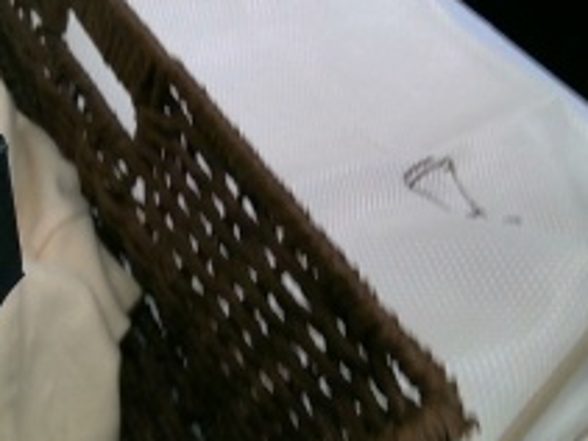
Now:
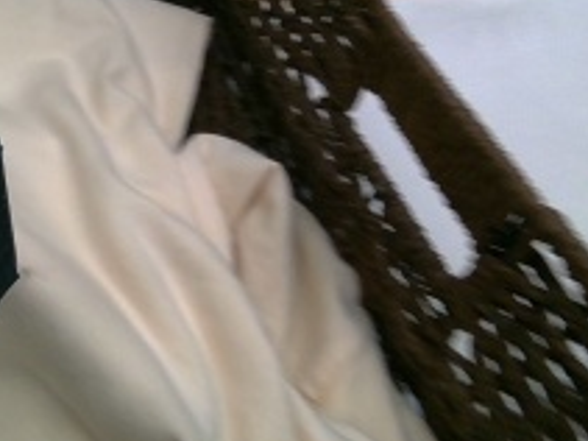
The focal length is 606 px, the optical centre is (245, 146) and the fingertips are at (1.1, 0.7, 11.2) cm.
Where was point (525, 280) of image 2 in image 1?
[164, 117]
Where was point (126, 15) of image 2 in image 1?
out of view
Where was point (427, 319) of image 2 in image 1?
[117, 181]
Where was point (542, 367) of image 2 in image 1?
[181, 182]
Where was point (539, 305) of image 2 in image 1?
[174, 133]
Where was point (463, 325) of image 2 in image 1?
[138, 173]
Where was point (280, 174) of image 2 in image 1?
out of view
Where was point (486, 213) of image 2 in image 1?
[136, 74]
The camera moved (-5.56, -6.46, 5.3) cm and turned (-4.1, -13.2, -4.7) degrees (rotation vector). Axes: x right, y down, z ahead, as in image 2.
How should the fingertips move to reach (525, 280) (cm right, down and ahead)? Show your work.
Match in image 1: (164, 117)
Lens distortion: small
Without the rotation = (164, 117) rotated by (4.1, 13.2, 4.7) degrees = (309, 73)
Disparity in x = 309 - 525 = -216 px
Pixels from centre = 309 - 245 = 64 px
Depth = (focal length · move right - pixels from centre · move ahead) / disparity = (606 · (-5.56) - 64 · 5.3) / (-216) = (-3369.36 - 339.2) / (-216) = -3708.56 / (-216) = 17.2 cm
Right of the camera = (x - centre x) · depth / focal length = (525 - 245) · 17.2 / 606 = 7.9 cm
Down from the camera = (y - centre y) · depth / focal length = (280 - 146) · 17.2 / 606 = 3.8 cm
Offset = (right, down, depth) - fingertips = (7.9, 3.8, 17.2) - (1.1, 0.7, 11.2) = (6.8, 3.1, 6.0) cm
Between the fingers? no
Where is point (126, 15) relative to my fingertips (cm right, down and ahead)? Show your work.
Match in image 1: out of view, so can't triangulate
Estimated depth ≈ 29.9 cm
Right of the camera = (x - centre x) · depth / focal length = (126 - 245) · 29.9 / 606 = -5.9 cm
Down from the camera = (y - centre y) · depth / focal length = (15 - 146) · 29.9 / 606 = -6.5 cm
Offset = (right, down, depth) - fingertips = (-5.9, -6.5, 29.9) - (1.1, 0.7, 11.2) = (-7.0, -7.2, 18.7) cm
Between the fingers? no
